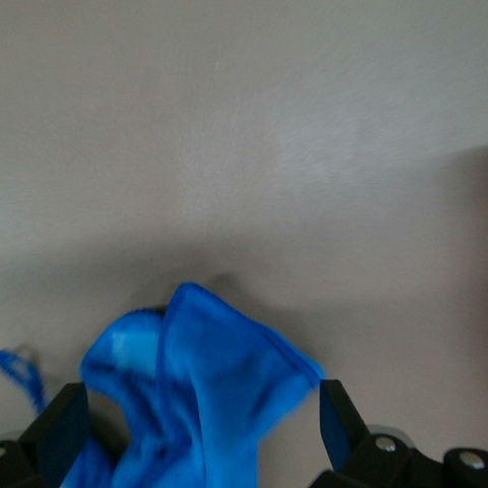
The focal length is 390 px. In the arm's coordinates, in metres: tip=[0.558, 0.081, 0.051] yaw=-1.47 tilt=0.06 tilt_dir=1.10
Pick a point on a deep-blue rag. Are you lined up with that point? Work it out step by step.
Deep-blue rag: pixel (201, 378)
Spot straight below the gripper: (211, 360)
Error right in the image ≈ -0.005 m
Error up in the image ≈ -0.010 m
Image right, in the arm's axes = (cos(yaw), sin(yaw)) = (cos(-1.47), sin(-1.47)) = (0.101, -0.995)
Image up, in the arm's axes = (-sin(yaw), cos(yaw)) = (0.995, 0.101)
Move = error right * image right + error up * image up = -0.005 * (0.101, -0.995) + (-0.010) * (0.995, 0.101) = (-0.010, 0.004) m
New position = tip + move = (0.558, 0.081) + (-0.010, 0.004) = (0.548, 0.085) m
Distance to move = sqrt((-0.010)^2 + 0.004^2) = 0.011 m
Lined up (within 0.02 m)? 0.011 < 0.02, so yes
